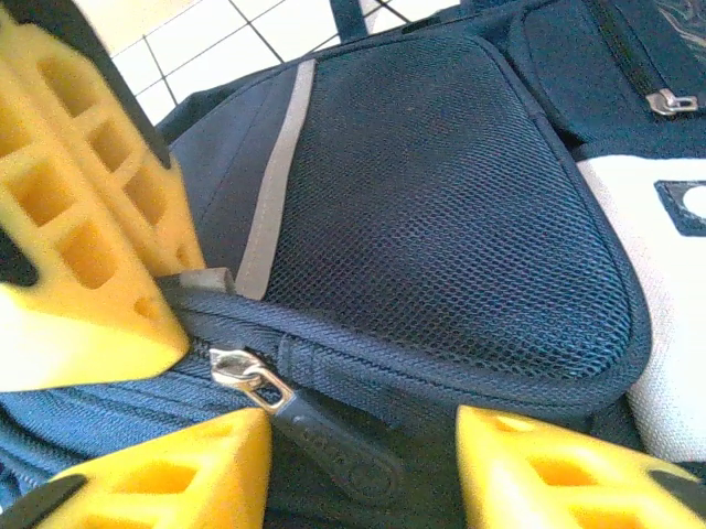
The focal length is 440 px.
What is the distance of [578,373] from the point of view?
0.088 m

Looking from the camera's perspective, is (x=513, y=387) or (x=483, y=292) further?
(x=483, y=292)

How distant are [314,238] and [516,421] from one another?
8.3 cm

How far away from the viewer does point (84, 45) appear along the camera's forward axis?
0.089m

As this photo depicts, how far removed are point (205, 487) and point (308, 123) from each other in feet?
0.513

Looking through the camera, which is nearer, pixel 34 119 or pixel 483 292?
pixel 34 119

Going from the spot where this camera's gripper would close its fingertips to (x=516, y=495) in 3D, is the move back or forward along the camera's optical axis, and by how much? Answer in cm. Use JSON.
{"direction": "back", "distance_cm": 3.2}

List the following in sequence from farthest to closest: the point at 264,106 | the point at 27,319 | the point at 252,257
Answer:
the point at 264,106 > the point at 252,257 > the point at 27,319

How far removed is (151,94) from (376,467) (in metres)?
0.440

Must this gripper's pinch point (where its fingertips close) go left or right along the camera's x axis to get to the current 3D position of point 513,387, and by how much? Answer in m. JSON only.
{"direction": "right", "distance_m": 0.029}

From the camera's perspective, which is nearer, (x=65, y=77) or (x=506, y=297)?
(x=65, y=77)

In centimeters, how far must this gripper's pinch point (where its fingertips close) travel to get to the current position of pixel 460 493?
2.5

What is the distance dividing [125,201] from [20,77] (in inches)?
1.01

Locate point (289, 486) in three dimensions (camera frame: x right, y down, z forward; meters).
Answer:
(-0.014, 0.047, 0.094)

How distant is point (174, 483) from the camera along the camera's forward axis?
7.3 centimetres

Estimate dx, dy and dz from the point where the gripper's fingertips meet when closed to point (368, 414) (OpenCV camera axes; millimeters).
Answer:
(1, -3, 0)

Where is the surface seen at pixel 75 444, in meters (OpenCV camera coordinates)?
(-0.063, 0.040, 0.098)

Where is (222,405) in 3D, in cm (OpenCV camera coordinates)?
(-2.8, 2.9, 9.2)

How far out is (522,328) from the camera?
0.100 meters

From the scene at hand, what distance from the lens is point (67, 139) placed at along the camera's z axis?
0.260ft

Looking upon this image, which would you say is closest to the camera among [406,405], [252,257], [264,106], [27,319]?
[27,319]

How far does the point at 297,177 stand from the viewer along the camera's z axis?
163mm

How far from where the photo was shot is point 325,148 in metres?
0.172

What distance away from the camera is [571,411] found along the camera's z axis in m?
0.082

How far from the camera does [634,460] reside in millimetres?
65

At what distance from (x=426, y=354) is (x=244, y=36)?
42.7cm

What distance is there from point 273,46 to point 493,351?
384 millimetres
